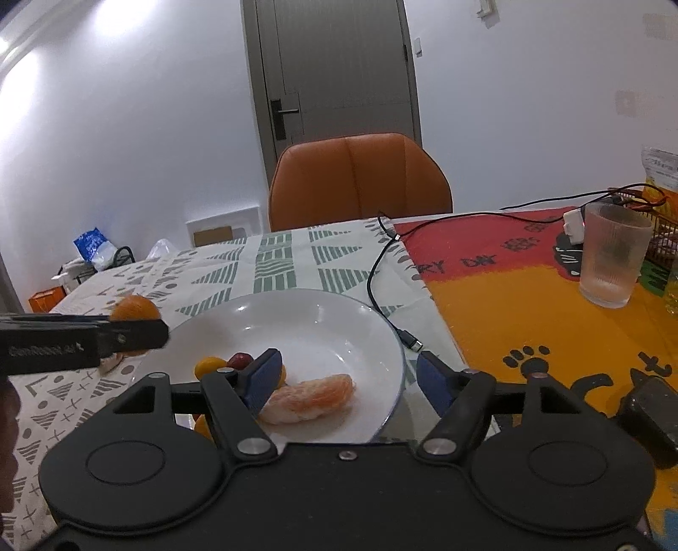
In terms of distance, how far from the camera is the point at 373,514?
0.130 feet

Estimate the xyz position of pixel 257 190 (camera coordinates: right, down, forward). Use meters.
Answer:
(-0.503, -0.493, 1.656)

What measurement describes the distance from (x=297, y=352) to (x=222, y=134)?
163.1cm

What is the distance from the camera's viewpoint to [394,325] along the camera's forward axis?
0.277 metres

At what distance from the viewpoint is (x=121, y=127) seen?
1350 millimetres

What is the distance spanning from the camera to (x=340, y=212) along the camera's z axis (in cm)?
80.6

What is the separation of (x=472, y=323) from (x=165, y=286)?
1.372 feet

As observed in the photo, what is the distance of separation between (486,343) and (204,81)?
5.943ft

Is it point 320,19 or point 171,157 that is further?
point 171,157

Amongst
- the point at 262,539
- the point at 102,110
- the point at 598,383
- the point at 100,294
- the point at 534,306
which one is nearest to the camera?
the point at 262,539

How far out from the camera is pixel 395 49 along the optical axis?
4.550ft

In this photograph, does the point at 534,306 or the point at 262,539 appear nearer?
the point at 262,539

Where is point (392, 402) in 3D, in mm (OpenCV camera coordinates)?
(24, 67, 162)

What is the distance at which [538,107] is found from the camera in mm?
658

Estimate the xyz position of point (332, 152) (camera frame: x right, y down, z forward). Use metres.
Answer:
(-0.042, -0.337, 0.794)

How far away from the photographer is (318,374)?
0.233 m

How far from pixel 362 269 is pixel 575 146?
0.648 metres

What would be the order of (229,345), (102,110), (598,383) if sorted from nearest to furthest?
(598,383)
(229,345)
(102,110)

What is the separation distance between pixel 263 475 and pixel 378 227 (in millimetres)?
505

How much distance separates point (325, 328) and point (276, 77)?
5.347 ft

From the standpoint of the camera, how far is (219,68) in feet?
4.343

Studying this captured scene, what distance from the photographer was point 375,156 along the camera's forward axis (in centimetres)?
80.4

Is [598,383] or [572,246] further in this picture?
[572,246]
